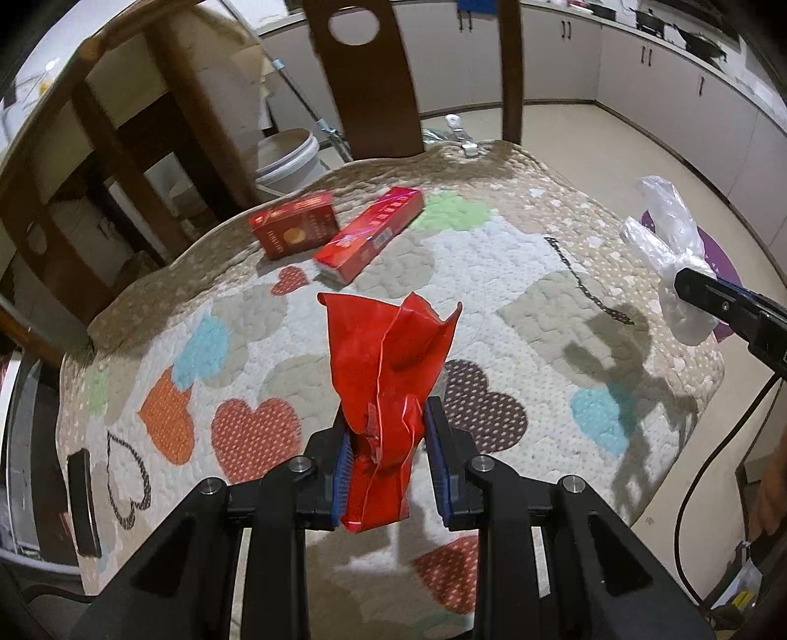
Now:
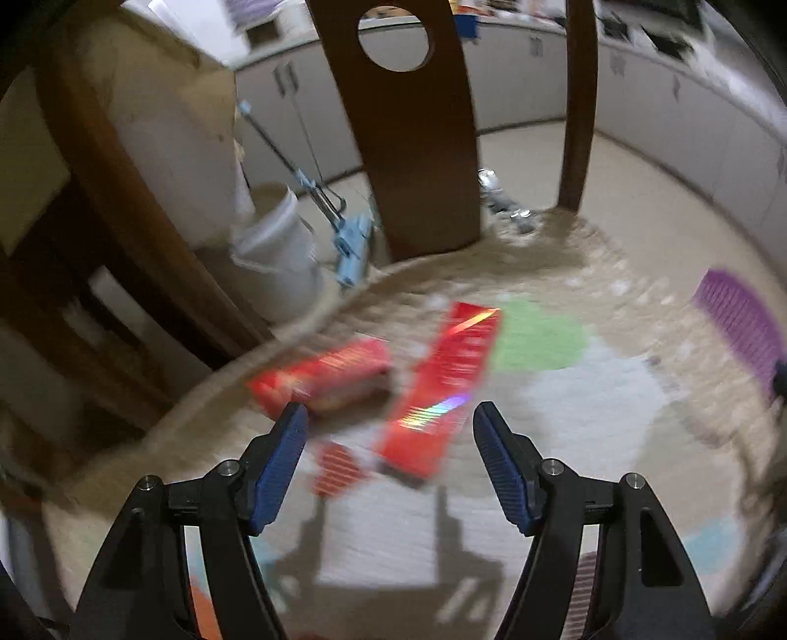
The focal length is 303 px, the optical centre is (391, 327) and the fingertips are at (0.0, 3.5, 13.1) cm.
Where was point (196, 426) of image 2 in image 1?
[208, 254]
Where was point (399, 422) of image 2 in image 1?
[334, 243]
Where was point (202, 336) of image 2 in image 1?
[231, 198]
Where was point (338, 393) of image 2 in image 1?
[302, 227]
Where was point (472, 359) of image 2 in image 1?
[389, 212]
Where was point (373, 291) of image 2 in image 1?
[336, 175]
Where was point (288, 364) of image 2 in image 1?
[276, 209]
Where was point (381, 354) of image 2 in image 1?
[328, 199]
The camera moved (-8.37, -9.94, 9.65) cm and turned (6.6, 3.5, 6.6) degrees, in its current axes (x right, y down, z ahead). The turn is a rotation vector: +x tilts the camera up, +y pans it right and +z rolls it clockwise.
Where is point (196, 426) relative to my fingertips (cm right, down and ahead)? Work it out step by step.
Match in image 1: (208, 254)
Lens distortion: too large to triangulate
Depth by eye ≈ 18.9 cm
Right of the camera ≈ -15.0 cm
Down from the camera ≈ 7.6 cm
Offset = (right, down, depth) − fingertips = (-15.0, 7.6, 18.9) − (0.0, 3.5, 13.1) = (-15.0, 4.1, 5.8) cm
Between the fingers? no
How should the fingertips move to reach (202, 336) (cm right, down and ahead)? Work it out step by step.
Match in image 1: (231, 198)
Lens distortion: too large to triangulate
Depth by eye ≈ 17.8 cm
Right of the camera ≈ -12.9 cm
Down from the camera ≈ 0.6 cm
Offset = (right, down, depth) − fingertips = (-12.9, 0.6, 17.8) − (0.0, 3.5, 13.1) = (-12.9, -2.9, 4.7) cm
Between the fingers? no
